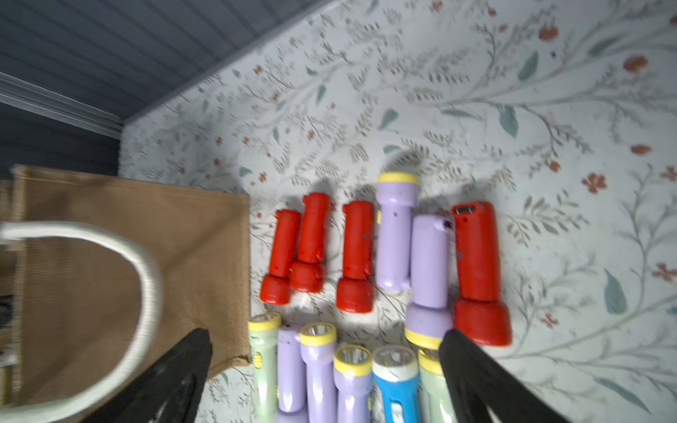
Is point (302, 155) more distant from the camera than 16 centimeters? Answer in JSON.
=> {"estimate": true}
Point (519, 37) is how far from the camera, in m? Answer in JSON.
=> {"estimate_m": 0.262}
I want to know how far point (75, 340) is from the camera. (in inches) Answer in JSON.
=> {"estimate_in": 8.3}
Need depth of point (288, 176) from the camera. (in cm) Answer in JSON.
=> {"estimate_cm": 38.4}
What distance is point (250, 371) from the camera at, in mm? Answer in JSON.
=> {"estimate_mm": 367}
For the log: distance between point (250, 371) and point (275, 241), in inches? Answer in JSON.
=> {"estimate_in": 7.9}
